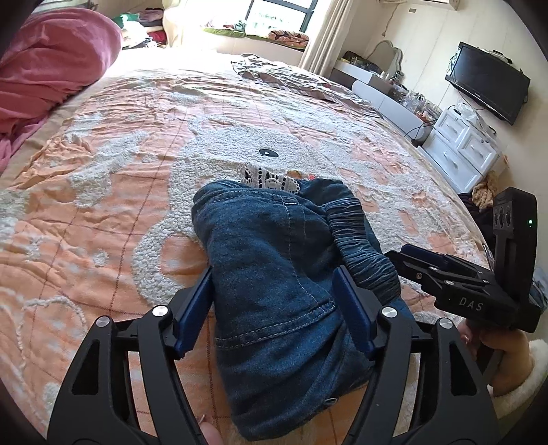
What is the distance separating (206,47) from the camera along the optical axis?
185.1cm

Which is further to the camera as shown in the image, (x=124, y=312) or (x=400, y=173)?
(x=400, y=173)

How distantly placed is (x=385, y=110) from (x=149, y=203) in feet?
6.634

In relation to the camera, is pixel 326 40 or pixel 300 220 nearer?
pixel 300 220

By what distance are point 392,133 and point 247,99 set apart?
62.7 centimetres

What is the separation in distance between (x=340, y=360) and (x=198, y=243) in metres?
0.148

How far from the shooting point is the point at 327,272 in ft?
0.478

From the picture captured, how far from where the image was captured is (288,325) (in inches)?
3.84

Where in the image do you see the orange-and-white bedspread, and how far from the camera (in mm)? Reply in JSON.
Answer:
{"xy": [102, 213], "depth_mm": 164}

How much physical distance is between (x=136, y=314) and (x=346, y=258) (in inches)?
6.36

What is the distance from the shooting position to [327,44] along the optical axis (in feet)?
6.218

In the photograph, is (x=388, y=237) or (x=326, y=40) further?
(x=326, y=40)

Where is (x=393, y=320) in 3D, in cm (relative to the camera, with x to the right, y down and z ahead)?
(4.3, 3.7, 6.1)

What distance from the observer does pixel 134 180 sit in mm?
203

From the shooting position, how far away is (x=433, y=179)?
1.775ft

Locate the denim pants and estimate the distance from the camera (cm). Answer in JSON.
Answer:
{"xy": [280, 294], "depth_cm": 10.9}

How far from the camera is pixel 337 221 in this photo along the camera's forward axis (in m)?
0.164

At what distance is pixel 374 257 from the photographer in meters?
0.139

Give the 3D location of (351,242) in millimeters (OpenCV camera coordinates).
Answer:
(60, 18, 153)
